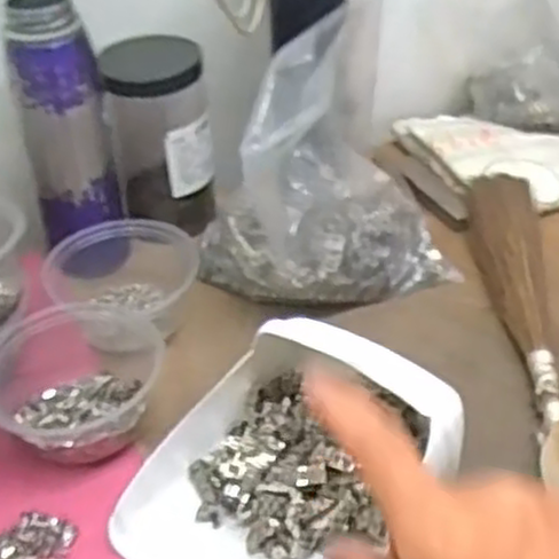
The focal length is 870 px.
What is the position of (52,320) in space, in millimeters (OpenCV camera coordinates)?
(-158, 28, 601)

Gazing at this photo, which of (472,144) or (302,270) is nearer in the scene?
(302,270)

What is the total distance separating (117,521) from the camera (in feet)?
1.654

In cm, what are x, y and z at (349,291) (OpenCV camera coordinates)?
(5.3, 0.9, 65.8)

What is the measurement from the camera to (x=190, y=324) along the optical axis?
2.148 ft

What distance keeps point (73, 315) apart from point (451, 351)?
0.269m

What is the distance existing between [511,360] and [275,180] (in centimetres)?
20.9

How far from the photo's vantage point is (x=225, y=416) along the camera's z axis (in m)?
0.543

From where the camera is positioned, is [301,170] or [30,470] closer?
[30,470]

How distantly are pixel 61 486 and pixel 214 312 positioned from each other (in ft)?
0.617

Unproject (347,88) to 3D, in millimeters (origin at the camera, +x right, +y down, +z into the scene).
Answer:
(55, -153, 708)

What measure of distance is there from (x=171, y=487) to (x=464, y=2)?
22.15 inches

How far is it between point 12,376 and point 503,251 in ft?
1.221

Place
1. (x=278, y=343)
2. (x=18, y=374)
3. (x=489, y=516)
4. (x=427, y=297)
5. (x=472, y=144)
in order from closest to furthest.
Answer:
(x=489, y=516)
(x=278, y=343)
(x=18, y=374)
(x=427, y=297)
(x=472, y=144)

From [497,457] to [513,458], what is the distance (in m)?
0.012

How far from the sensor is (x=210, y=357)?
64.7 cm

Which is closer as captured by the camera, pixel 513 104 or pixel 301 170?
pixel 301 170

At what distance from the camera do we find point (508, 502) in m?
0.255

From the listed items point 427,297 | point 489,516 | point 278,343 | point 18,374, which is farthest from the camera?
point 427,297

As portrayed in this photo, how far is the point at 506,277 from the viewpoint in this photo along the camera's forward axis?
0.648 metres

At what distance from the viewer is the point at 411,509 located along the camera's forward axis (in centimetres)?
25.8

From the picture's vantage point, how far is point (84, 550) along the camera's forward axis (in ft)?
1.634

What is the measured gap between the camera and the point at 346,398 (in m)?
0.300
